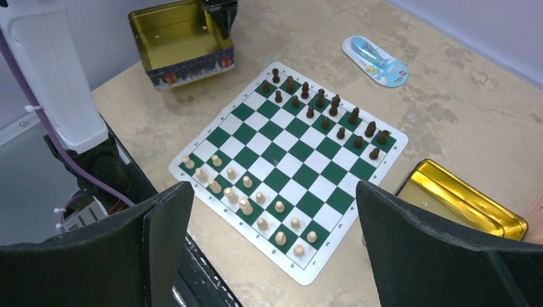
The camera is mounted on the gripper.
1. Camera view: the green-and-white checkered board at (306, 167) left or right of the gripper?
right
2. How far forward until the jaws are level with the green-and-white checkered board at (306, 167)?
roughly 22.5 cm
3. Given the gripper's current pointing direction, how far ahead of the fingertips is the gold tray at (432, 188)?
roughly 17.6 cm
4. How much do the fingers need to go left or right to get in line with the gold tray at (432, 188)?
right: 27.2 cm
